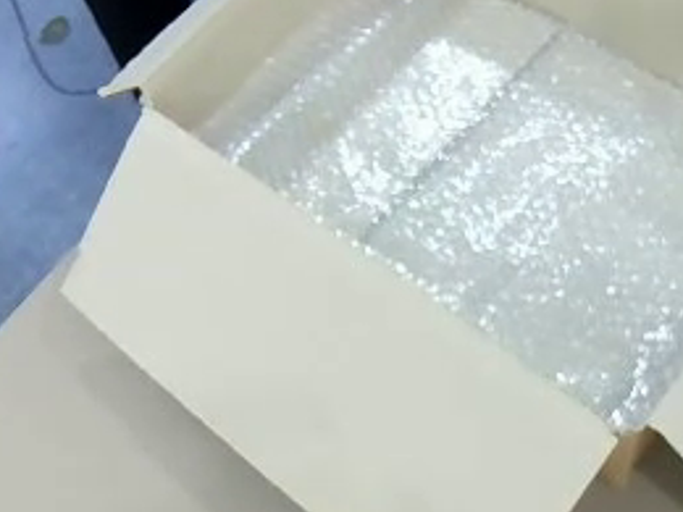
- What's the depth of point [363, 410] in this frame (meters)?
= 0.471
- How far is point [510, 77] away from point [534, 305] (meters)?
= 0.173
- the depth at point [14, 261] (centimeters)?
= 184.0
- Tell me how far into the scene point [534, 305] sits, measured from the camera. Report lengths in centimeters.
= 55.2
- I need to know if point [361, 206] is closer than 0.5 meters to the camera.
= No.
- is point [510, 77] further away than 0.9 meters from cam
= No.
